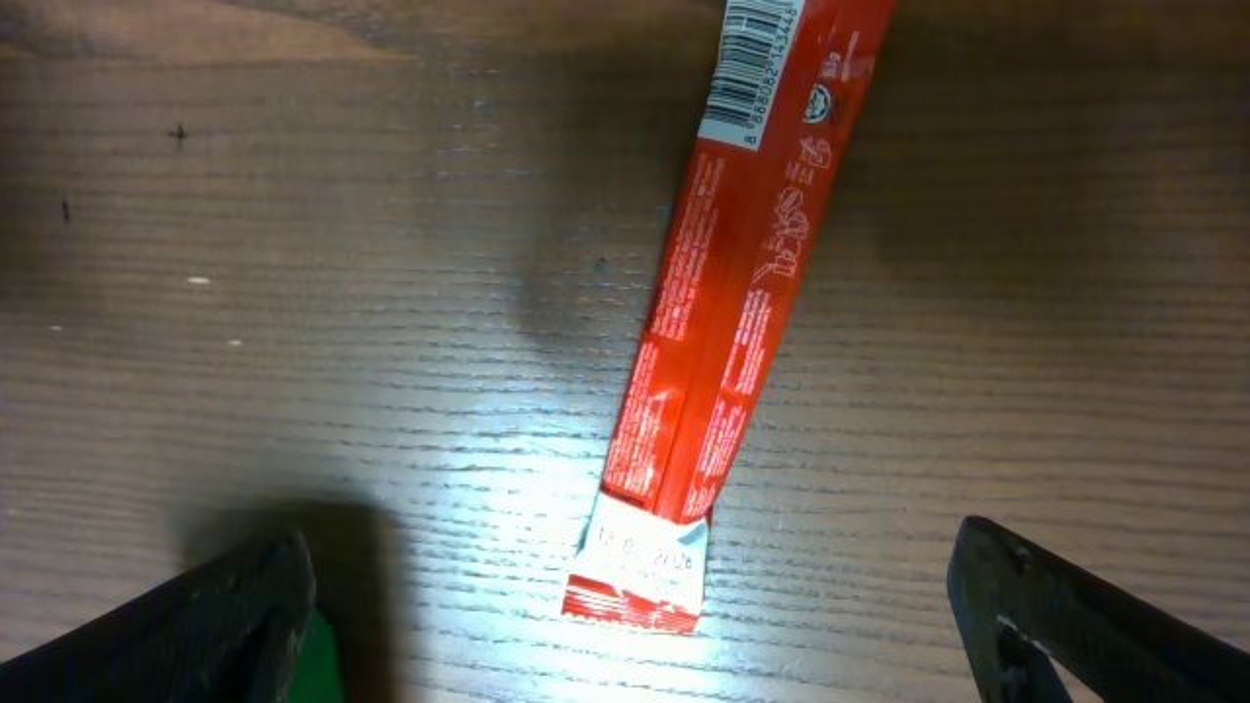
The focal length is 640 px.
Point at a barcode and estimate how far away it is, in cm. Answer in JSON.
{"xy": [735, 81], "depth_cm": 13.0}
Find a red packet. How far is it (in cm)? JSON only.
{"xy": [801, 45], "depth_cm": 12.8}
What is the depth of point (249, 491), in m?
0.170
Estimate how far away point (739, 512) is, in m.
0.158
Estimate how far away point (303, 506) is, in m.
0.169
